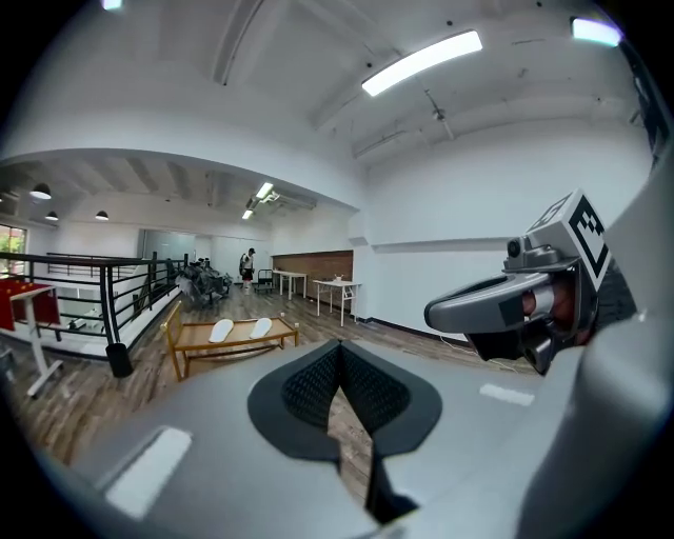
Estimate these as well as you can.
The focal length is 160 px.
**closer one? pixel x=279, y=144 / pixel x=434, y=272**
Pixel x=279, y=144

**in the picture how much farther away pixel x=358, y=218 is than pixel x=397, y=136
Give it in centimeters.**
Around 92 cm

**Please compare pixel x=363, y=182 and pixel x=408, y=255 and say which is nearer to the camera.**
Pixel x=408, y=255

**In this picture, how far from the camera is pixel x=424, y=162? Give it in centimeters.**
Around 211 cm

